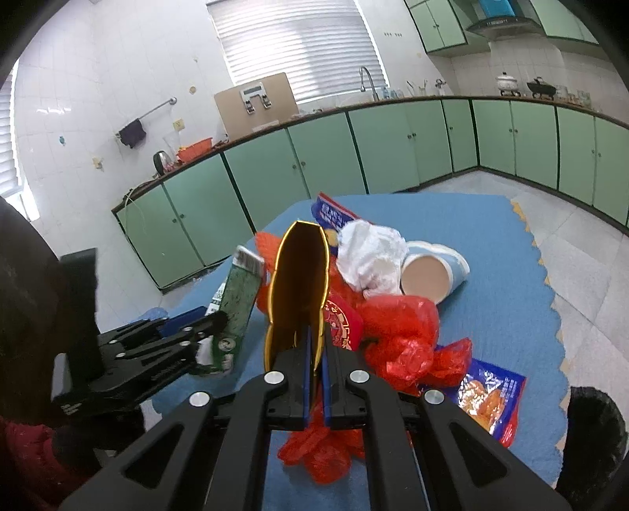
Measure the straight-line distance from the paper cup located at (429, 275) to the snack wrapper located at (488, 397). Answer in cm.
Roughly 12.2 centimetres.
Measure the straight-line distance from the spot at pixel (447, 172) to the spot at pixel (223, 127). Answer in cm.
Roughly 196.6 centimetres.
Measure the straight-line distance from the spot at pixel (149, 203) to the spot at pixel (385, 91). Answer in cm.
Roughly 225.2 centimetres.
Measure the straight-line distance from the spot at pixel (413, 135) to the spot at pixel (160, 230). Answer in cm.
Roughly 198.8 centimetres.
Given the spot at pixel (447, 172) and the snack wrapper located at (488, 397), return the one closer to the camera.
The snack wrapper located at (488, 397) is in front.
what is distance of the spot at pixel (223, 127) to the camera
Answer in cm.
161.6 centimetres from the camera.
